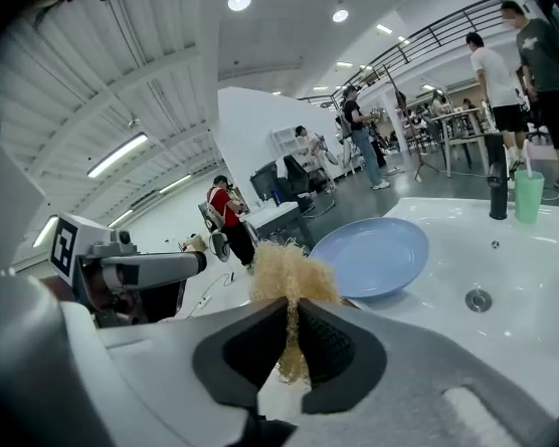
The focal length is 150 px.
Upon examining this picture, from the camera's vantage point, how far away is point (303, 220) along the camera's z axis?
125.6 cm

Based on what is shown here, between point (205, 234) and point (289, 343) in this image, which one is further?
point (205, 234)

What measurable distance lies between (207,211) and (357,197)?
7.084 ft

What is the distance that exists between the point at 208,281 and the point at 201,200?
347.1 centimetres

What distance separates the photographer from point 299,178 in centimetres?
211.7

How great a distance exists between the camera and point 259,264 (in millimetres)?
120

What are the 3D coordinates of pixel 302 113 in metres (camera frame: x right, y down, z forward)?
(0.572, -3.042, 3.604)

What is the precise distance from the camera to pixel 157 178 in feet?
12.973

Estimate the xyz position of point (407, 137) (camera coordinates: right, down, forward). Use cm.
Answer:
(393.7, -274.4, 341.4)

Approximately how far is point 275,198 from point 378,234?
1.187m

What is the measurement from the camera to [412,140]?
3.327 meters

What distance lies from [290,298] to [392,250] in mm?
282

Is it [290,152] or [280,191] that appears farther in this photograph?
[290,152]

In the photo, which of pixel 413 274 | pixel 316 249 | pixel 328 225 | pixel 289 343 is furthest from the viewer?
pixel 328 225

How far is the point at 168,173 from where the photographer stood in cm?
408.3

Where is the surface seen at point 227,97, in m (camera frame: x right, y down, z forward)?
(-1.195, -2.772, 2.747)

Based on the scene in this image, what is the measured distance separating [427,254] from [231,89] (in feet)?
14.138

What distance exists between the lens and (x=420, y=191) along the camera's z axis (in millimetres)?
1317

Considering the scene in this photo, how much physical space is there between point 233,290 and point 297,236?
122.7 cm

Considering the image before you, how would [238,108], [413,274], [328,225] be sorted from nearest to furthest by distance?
[413,274], [328,225], [238,108]

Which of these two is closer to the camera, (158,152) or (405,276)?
(405,276)

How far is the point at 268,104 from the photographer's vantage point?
125.96 inches

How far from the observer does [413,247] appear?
0.224m
